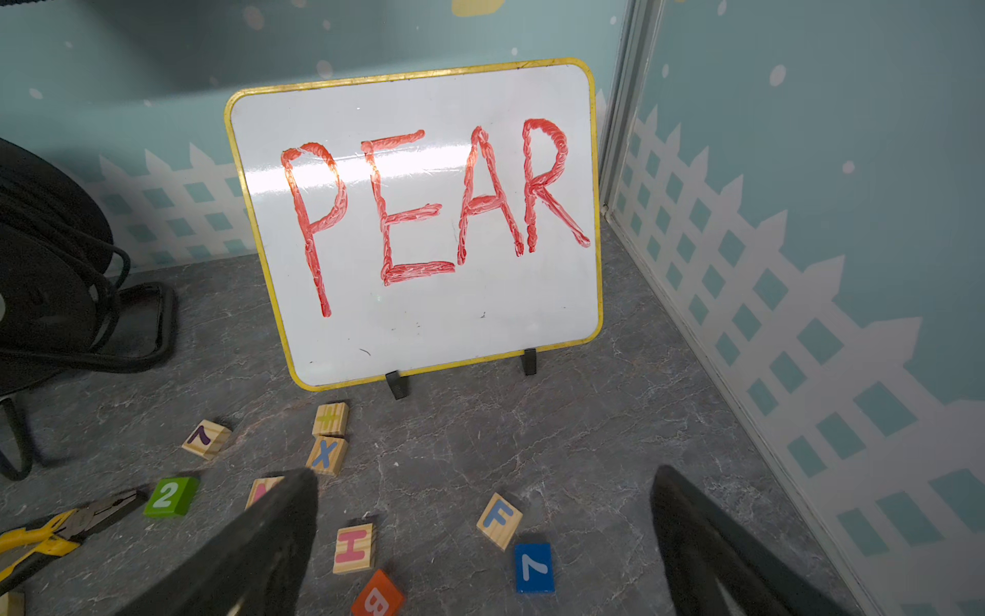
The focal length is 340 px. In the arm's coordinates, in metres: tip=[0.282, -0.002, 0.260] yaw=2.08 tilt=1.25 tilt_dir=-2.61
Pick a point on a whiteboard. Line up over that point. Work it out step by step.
Whiteboard: pixel (426, 332)
Going straight down, the gripper lands at: (504, 610)
Offset right in the picture ≈ -0.078 m
Offset up in the picture ≈ 0.215 m
Picture right, in the arm's axes = (cos(yaw), sin(yaw)) = (cos(2.08), sin(2.08)) = (-0.487, 0.873)
Picture up, in the arm's axes = (-sin(yaw), cos(yaw)) = (-0.873, -0.487)
Move = offset right × picture right + offset up × picture up = -0.078 × (-0.487, 0.873) + 0.215 × (-0.873, -0.487) = (-0.150, -0.173) m
Target = tip + move = (0.282, -0.002) + (-0.150, -0.173) = (0.132, -0.175) m
Length of the move = √((-0.150)² + (-0.173)²) = 0.229 m
Lined up before moving (within 0.02 m)? 0.229 ≥ 0.02, so no
